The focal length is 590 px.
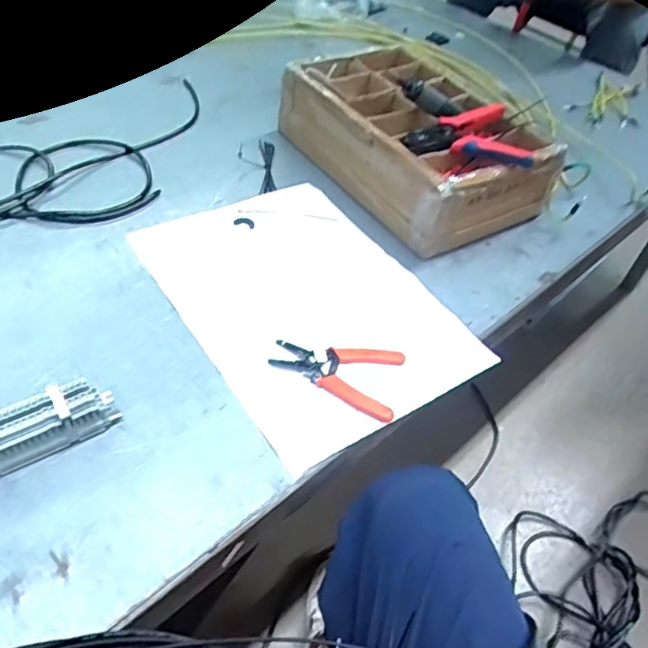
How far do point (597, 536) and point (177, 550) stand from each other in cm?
88.9

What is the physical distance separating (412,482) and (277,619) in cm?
50.3

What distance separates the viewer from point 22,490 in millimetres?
542

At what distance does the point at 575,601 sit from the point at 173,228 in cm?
87.8

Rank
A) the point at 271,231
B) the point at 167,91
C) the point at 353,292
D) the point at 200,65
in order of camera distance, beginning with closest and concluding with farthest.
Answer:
the point at 353,292, the point at 271,231, the point at 167,91, the point at 200,65

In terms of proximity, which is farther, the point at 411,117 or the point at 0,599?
the point at 411,117

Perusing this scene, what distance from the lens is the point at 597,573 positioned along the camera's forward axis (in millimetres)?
1029

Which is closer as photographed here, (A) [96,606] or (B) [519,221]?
(A) [96,606]

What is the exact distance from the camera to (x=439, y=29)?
153.1cm

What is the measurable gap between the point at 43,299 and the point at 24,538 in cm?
30.7

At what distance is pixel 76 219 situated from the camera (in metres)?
0.838

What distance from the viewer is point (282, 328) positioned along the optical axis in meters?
0.711

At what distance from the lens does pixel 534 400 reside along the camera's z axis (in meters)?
1.382

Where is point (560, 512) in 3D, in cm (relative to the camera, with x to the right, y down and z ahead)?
(45.7, 36.4, 114.5)

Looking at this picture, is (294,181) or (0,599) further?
(294,181)

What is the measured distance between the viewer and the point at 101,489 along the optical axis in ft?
1.799

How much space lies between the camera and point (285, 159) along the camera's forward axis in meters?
1.006

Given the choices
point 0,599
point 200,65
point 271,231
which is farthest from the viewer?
point 200,65

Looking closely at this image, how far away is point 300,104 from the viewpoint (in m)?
0.992

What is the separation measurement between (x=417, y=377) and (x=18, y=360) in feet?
1.465

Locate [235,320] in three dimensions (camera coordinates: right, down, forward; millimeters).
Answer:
(-107, -4, 713)

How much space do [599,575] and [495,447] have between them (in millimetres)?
302

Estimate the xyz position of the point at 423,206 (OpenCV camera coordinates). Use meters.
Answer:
(0.137, -0.161, 0.810)
